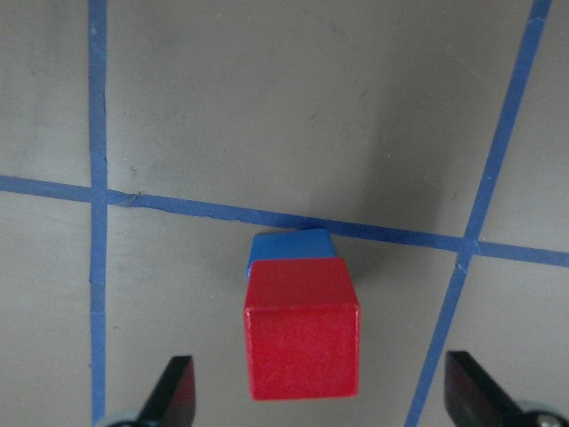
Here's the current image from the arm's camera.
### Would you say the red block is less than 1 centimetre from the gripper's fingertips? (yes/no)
No

